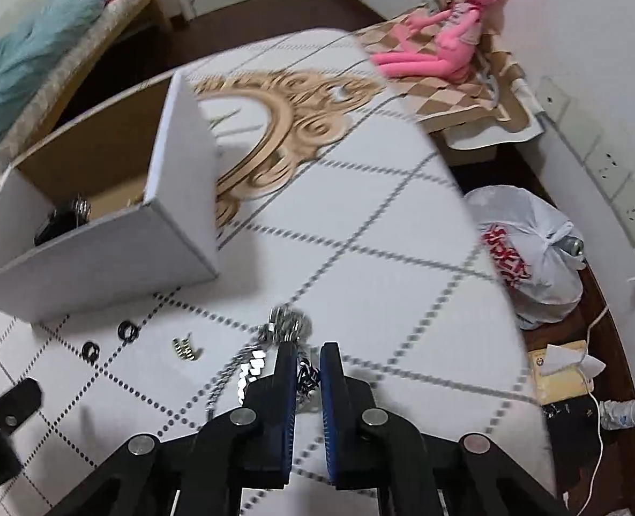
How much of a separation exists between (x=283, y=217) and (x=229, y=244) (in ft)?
0.117

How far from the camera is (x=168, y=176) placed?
0.440ft

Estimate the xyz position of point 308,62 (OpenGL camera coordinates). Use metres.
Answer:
(-0.008, 0.190, -0.280)

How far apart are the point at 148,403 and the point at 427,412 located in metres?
0.142

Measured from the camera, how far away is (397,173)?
0.195 m

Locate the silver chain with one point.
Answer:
(277, 327)

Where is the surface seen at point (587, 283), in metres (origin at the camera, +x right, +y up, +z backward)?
(0.539, -0.046, -0.495)

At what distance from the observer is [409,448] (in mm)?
62

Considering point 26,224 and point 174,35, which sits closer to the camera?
point 26,224

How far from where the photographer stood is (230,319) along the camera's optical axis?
16.6cm

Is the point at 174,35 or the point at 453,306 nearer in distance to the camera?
the point at 453,306

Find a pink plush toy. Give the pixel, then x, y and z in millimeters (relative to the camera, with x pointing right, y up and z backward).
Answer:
(443, 37), at (234, 405, -476)

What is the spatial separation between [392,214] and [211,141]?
13.7cm

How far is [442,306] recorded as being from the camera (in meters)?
0.152

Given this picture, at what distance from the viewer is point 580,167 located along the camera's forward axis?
455mm

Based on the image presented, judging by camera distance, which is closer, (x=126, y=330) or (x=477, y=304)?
(x=477, y=304)

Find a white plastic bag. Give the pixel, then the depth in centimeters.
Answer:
[524,252], 42.9 centimeters

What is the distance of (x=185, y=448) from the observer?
6.5 centimetres

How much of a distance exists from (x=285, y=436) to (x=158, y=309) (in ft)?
0.441

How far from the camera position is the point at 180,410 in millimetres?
145
